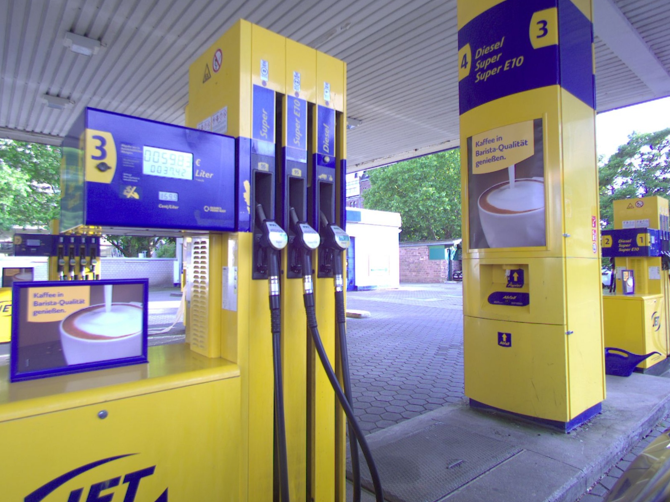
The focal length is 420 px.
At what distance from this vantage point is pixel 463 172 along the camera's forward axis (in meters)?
3.93

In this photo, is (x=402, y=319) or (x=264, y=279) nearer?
(x=402, y=319)

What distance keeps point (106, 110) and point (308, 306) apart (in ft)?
30.6

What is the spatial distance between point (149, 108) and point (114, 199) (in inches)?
12.3

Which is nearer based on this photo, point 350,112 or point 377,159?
point 350,112

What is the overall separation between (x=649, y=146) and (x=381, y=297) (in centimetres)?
1866

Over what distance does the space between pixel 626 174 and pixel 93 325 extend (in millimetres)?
27023

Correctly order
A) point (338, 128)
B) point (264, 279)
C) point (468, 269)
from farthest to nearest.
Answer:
point (264, 279), point (468, 269), point (338, 128)

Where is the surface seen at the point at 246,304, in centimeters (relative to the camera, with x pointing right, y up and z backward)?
(-318, -187, -1498)

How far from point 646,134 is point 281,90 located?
93.4 feet

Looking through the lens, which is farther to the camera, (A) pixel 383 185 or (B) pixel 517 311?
(A) pixel 383 185

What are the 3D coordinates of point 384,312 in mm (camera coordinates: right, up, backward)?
(1487, -1776, -12686)

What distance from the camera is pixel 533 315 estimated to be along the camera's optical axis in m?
13.1

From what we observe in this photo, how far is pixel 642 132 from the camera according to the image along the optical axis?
77.1ft

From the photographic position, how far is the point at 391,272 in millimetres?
25421

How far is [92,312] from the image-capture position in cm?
764

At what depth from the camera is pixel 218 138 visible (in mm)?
1358

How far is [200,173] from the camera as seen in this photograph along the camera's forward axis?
4.31 feet

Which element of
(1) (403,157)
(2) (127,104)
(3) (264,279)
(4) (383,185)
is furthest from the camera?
(4) (383,185)

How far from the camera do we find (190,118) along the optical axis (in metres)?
1.33

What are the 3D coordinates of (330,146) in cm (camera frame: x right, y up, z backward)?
(-2, 48, -201)

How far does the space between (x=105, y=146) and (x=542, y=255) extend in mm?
3187

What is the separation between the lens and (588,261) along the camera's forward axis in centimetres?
363
